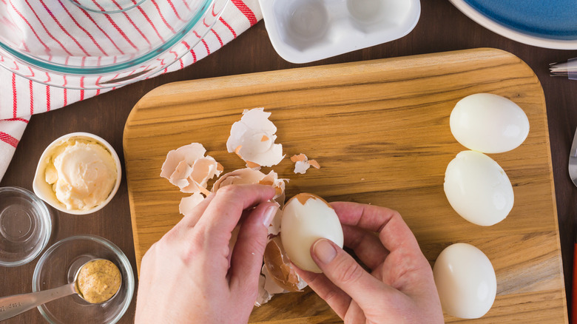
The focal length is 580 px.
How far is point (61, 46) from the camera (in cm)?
38.3
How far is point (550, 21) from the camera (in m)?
0.449
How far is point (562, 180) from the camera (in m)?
0.465
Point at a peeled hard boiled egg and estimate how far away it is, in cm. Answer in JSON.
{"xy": [308, 228], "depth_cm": 39.2}
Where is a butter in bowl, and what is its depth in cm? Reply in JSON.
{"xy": [78, 174], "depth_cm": 42.7}
